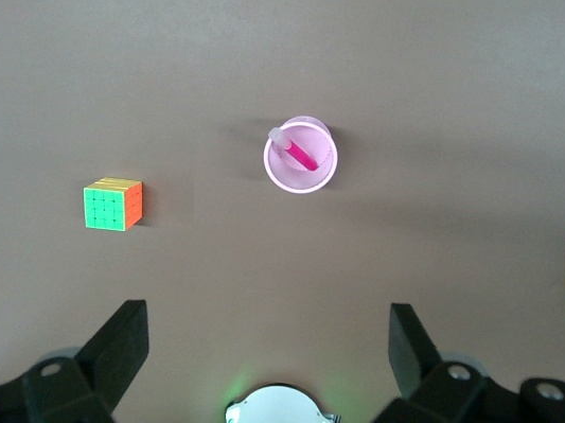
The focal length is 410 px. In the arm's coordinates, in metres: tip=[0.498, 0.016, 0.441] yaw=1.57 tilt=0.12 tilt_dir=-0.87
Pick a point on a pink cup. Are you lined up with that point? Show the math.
Pink cup: pixel (325, 171)
Going straight down, the gripper lands at: (316, 166)
Offset right in the image ≈ 0.016 m
Offset up in the image ≈ 0.003 m
Image right, in the arm's axes = (cos(yaw), sin(yaw)) = (cos(1.57), sin(1.57)) = (0.001, 1.000)
Image up, in the arm's axes = (-sin(yaw), cos(yaw)) = (-1.000, 0.001)
Move = offset right * image right + offset up * image up = 0.016 * (0.001, 1.000) + 0.003 * (-1.000, 0.001) = (-0.003, 0.016) m
Goal = tip + move = (0.498, 0.016) + (-0.003, 0.016) = (0.495, 0.032) m
Distance to move = sqrt((-0.003)^2 + 0.016^2) = 0.016 m
Lined up (within 0.02 m)? 0.016 < 0.02, so yes
